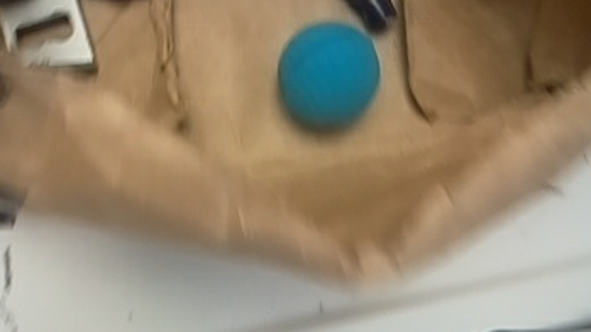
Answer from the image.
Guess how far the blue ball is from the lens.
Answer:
0.229 m.
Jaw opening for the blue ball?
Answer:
0.042 m.
